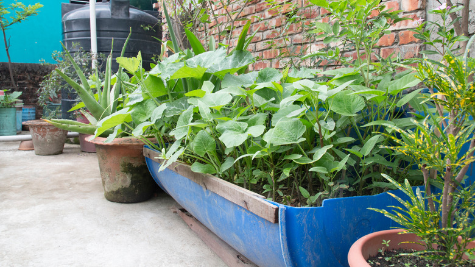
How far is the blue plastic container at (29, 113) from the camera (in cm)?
486.7
